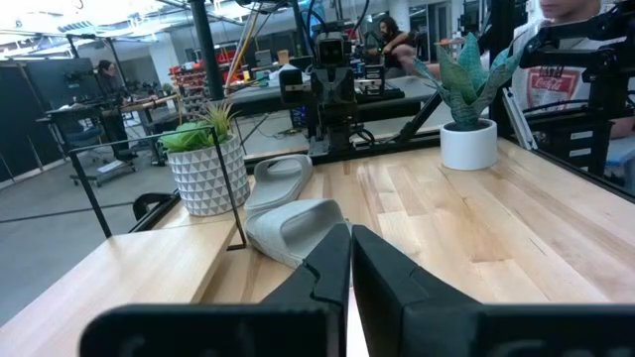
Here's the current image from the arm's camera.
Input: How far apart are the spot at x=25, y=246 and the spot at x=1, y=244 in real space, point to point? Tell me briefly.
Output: ~0.27 m
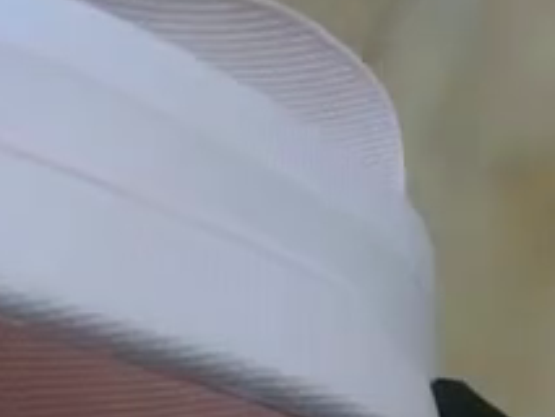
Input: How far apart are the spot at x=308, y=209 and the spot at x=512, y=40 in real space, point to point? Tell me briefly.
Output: ~0.39 m
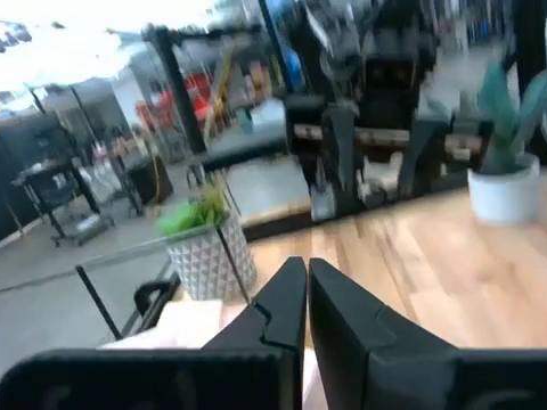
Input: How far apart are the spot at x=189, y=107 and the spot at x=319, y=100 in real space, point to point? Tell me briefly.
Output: ~0.80 m
